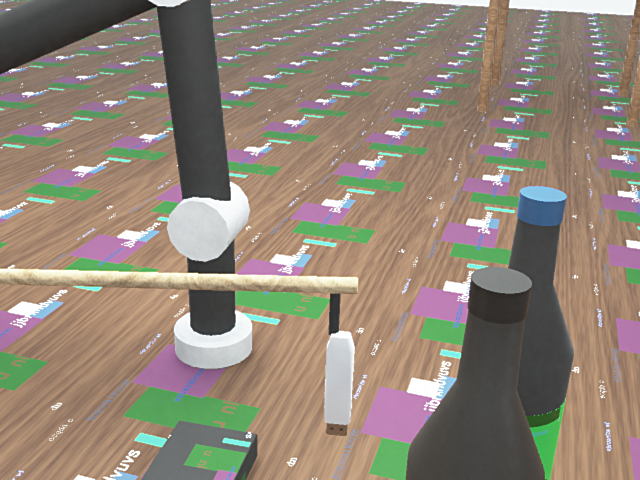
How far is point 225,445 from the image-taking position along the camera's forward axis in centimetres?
66.9

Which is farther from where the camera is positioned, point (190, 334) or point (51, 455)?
point (190, 334)

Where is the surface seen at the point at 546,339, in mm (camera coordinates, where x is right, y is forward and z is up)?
(154, 506, -68)

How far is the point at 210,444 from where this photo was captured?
0.670m

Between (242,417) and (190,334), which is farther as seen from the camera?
(190,334)

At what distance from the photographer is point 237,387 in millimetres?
797

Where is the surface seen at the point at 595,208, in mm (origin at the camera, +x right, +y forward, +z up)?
(496, 1336, 57)

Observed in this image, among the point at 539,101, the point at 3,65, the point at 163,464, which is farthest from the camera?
the point at 539,101

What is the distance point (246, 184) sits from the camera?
1401 mm

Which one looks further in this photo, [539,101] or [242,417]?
[539,101]

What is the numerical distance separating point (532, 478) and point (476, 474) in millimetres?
34

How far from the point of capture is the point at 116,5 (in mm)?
697

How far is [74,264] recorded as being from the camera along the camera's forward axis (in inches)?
41.84

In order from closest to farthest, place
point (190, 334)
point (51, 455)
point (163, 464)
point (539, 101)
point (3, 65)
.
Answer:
point (163, 464) < point (51, 455) < point (3, 65) < point (190, 334) < point (539, 101)

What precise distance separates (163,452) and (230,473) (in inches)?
2.63

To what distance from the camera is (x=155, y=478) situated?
62.7 cm

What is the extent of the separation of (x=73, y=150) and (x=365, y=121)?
0.709 m

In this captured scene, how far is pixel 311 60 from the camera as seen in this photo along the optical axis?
2638mm

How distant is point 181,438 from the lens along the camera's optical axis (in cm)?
67.6

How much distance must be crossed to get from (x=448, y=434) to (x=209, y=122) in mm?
445

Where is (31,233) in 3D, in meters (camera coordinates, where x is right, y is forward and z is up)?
(-0.450, 1.160, 0.010)

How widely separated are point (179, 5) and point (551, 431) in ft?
1.604

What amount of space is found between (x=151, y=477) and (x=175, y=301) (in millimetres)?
366
